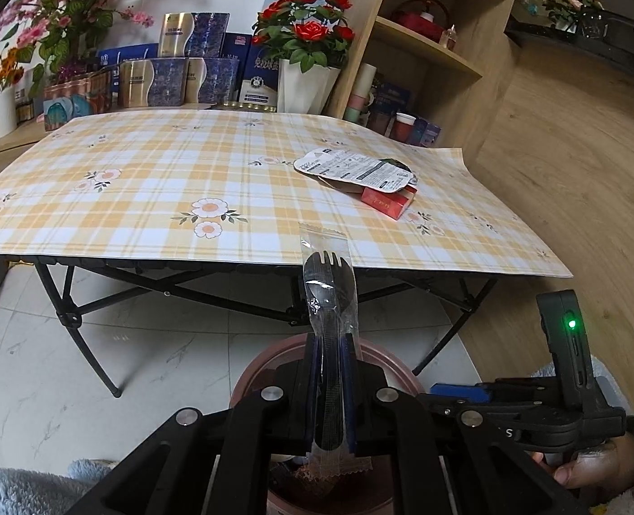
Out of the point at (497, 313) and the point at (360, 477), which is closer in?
The point at (360, 477)

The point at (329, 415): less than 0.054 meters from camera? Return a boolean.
False

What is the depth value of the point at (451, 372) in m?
About 0.777 meters

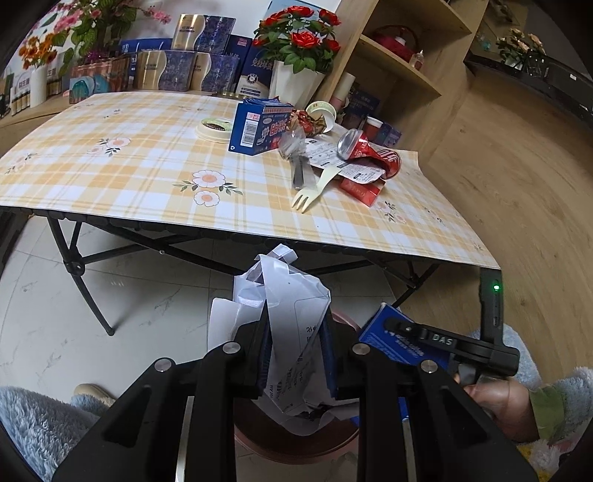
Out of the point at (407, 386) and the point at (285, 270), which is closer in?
The point at (407, 386)

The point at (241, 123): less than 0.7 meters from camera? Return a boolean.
True

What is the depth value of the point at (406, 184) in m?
About 0.536 meters

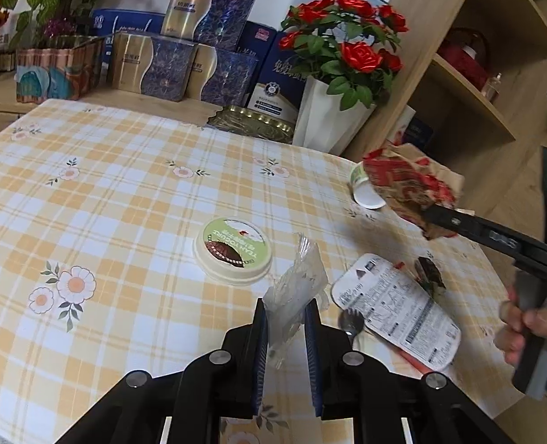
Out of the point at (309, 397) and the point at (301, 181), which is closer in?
The point at (309, 397)

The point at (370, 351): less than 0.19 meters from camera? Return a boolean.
False

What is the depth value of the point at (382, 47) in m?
About 0.544 meters

